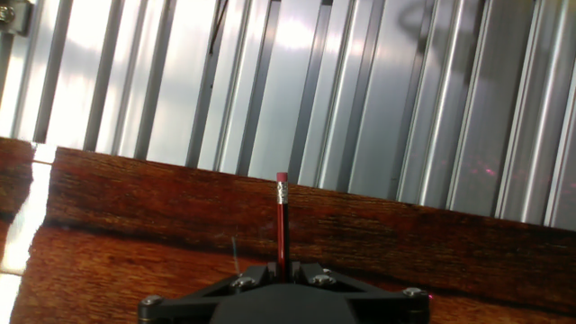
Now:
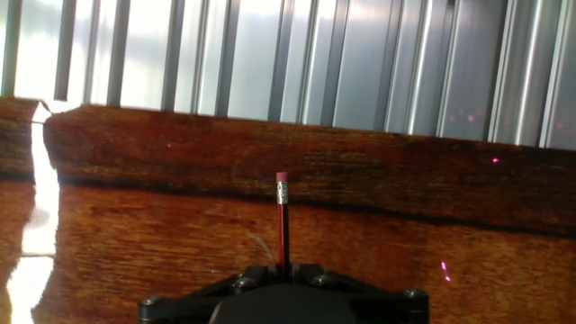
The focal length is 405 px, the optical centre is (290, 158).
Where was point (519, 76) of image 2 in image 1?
[527, 158]
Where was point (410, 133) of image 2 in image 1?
[422, 204]
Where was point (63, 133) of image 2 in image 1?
[89, 183]
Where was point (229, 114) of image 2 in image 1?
[250, 175]
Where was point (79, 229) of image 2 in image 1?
[95, 277]
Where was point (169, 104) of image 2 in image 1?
[193, 161]
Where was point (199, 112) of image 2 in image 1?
[221, 170]
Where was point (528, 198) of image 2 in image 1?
[532, 275]
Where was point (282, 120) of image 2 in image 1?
[299, 183]
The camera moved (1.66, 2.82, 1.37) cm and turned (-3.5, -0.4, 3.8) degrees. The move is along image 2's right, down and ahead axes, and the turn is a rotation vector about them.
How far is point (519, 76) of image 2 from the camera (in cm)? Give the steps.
In image 1: (527, 158)
Lens distortion: small
Corrected for the turn = (527, 158) rotated by (3.5, 0.4, -3.8) degrees = (530, 117)
Parallax in y = 117 - 76 = 41 px
Pixels from centre = 117 - 158 = -41 px
Depth = (focal length × move down - pixels from centre × move ahead) / parallax = (405 × 2.82 - (-41) × 1.37) / 41 = (1142.1 - (-56.17)) / 41 = 1198.27 / 41 = 29.2 cm
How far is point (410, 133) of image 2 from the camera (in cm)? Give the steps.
In image 1: (422, 204)
Lens distortion: small
Corrected for the turn = (422, 204) rotated by (3.5, 0.4, -3.8) degrees = (426, 170)
Parallax in y = 170 - 133 = 37 px
Pixels from centre = 170 - 158 = 12 px
Depth = (focal length × move down - pixels from centre × move ahead) / parallax = (405 × 2.82 - 12 × 1.37) / 37 = (1142.1 - 16.44) / 37 = 1125.66 / 37 = 30.4 cm
